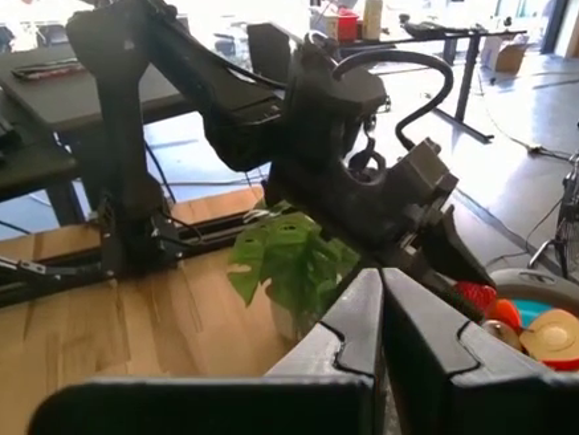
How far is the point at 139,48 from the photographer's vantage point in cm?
45.6

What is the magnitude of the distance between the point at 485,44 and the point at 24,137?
443.6 centimetres

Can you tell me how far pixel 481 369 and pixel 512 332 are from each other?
359mm

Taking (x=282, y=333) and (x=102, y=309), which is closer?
(x=282, y=333)

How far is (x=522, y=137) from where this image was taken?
3.03 meters

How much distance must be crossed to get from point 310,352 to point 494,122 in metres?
3.67

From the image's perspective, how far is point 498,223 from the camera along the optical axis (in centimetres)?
220.5

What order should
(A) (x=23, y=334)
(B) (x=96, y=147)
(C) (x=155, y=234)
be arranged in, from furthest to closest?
(B) (x=96, y=147) → (C) (x=155, y=234) → (A) (x=23, y=334)

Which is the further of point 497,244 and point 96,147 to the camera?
point 497,244

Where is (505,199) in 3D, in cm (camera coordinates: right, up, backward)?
(127.7, 10.5, -239.0)

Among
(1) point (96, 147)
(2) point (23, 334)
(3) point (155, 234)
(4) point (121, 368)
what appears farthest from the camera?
(1) point (96, 147)

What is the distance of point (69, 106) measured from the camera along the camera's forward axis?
1.03 metres

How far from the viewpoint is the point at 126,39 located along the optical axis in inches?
18.75

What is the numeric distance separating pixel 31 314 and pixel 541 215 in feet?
7.76

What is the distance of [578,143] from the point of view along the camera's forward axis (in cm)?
293.0

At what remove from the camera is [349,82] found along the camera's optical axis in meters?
0.31

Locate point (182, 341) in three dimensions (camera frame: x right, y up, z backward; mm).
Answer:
(-149, -176, -635)

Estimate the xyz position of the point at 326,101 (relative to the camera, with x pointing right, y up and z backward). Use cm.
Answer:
(2.7, 8.2, -30.2)

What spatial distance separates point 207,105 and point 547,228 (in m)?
2.28

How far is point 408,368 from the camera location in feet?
0.25

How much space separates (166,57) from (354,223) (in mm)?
252

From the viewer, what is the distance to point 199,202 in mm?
933

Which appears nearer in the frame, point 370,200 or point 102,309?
point 370,200
